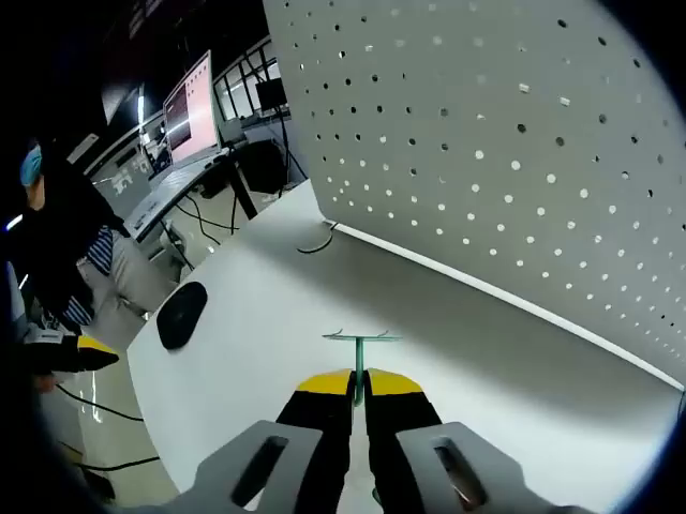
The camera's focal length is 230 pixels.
the depth at pixel 487,171?
Options: 0.126 metres | 0.037 metres | 0.068 metres

0.126 metres

farther from camera: pixel 330,145 or pixel 235,185?
Options: pixel 235,185 | pixel 330,145

pixel 235,185

At what distance from the camera does pixel 250,306 appear?
Options: 0.146 metres | 0.234 metres

0.234 metres

Please determine how far apart pixel 329,299 and pixel 330,145 are.
Options: 0.218 metres | 0.155 metres

0.155 metres

How far is pixel 329,299 from me, looking through this camera?
Options: 0.224 metres | 0.119 metres

0.224 metres

what depth is pixel 479,419 at
Options: 0.121 metres | 0.231 metres

0.121 metres

What depth does the camera see pixel 413,250 at?
Options: 0.232 metres | 0.392 metres | 0.661 metres

0.232 metres

